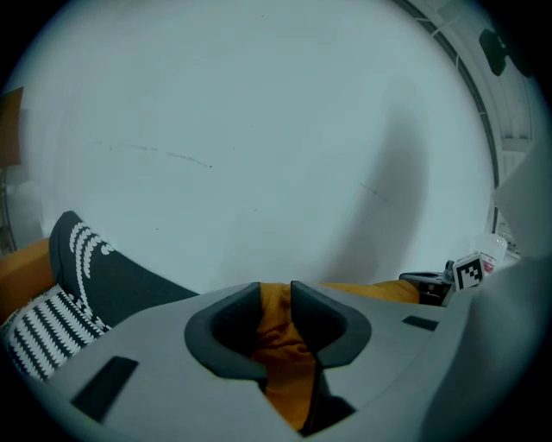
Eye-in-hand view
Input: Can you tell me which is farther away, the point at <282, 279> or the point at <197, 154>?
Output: The point at <282, 279>.
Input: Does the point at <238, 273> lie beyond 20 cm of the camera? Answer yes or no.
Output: Yes.
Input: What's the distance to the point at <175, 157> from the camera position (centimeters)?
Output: 20.8 cm.
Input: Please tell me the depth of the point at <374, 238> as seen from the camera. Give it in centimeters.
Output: 27.7 cm.
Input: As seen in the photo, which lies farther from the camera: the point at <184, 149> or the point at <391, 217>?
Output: The point at <391, 217>.
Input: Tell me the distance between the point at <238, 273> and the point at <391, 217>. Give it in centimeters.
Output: 39.3 cm.
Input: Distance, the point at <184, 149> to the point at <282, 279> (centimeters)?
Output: 34.2 cm.
